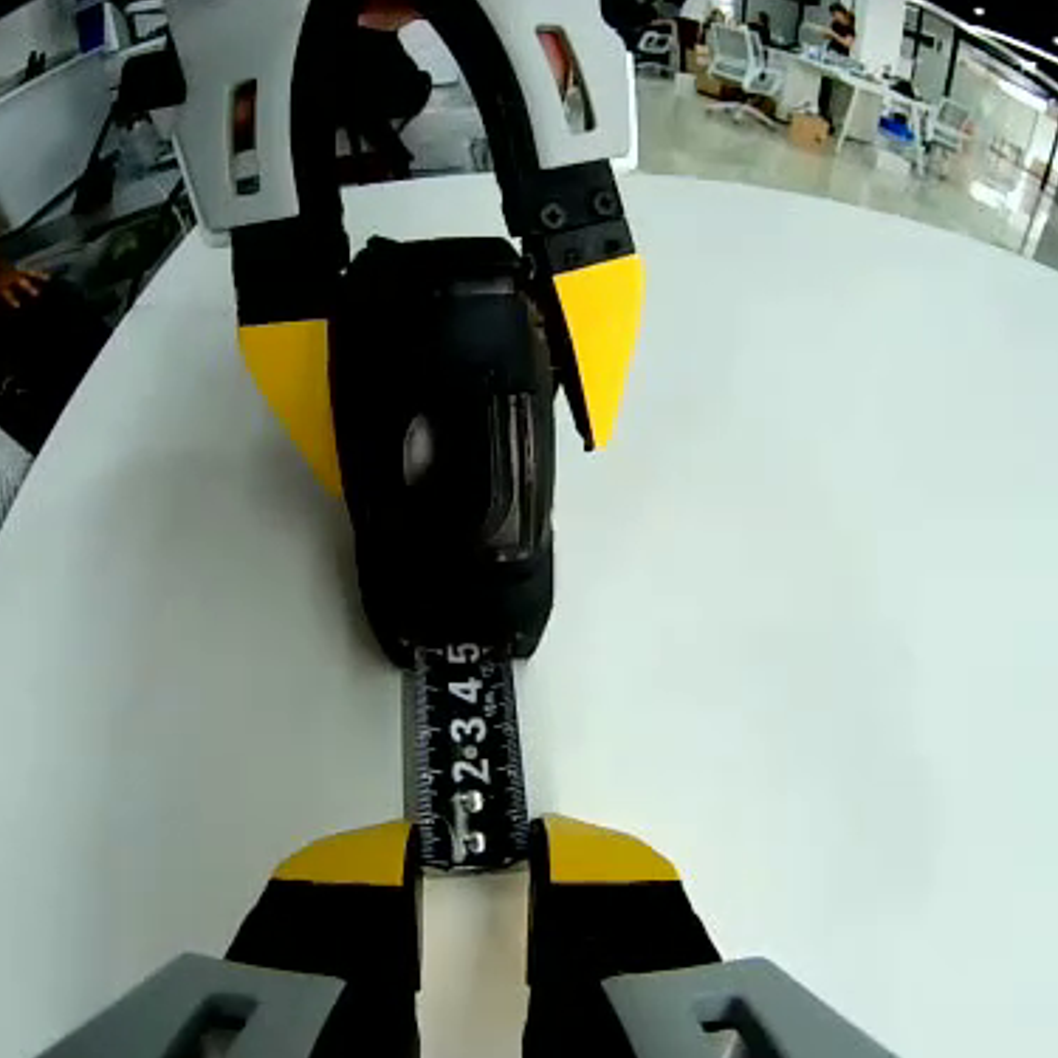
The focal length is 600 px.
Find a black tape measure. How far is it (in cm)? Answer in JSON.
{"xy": [466, 788], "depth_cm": 12.0}
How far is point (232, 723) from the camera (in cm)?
14.0
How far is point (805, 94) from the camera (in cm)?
281.4
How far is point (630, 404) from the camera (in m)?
0.205
